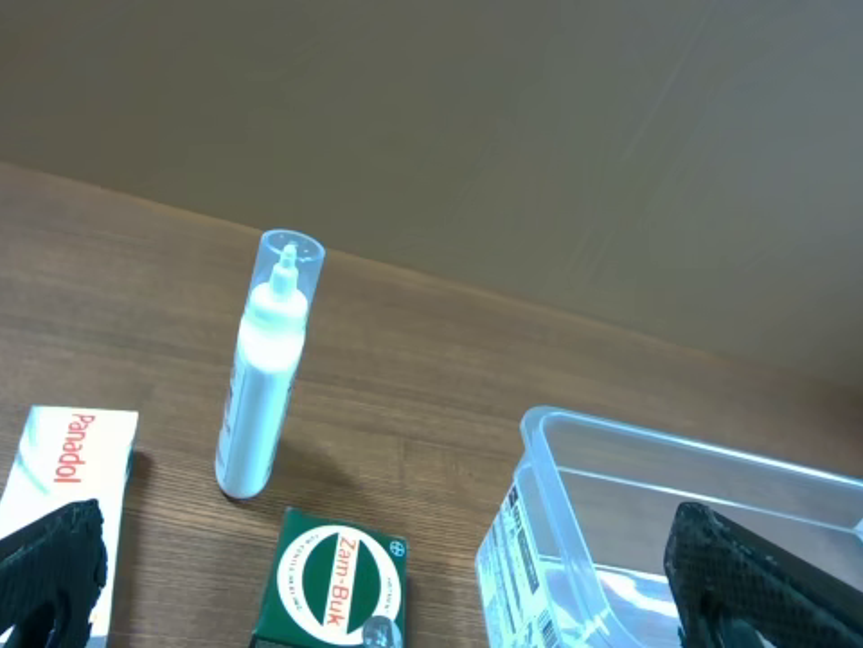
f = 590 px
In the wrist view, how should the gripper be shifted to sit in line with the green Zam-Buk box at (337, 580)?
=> Relative to where the gripper currently aims, the green Zam-Buk box at (337, 580) lies 0.9 inches left and 5.5 inches down.
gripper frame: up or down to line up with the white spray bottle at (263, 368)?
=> In the end effector's frame, pointing straight at the white spray bottle at (263, 368) requires the gripper to move down.
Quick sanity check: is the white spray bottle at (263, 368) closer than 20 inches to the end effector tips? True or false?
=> True.
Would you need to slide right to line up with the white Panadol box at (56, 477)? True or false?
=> False.
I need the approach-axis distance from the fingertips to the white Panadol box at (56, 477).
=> Projected onto the approach axis, the distance from the fingertips to the white Panadol box at (56, 477) comes to 4.8 inches.
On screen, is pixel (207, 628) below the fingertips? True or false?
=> True.
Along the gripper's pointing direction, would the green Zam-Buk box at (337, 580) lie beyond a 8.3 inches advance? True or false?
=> False.
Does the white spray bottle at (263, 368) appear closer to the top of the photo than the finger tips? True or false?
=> True.
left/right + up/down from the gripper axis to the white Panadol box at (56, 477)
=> To line the gripper up with the white Panadol box at (56, 477) in its own frame, it should move 5.6 inches left and 3.8 inches down.
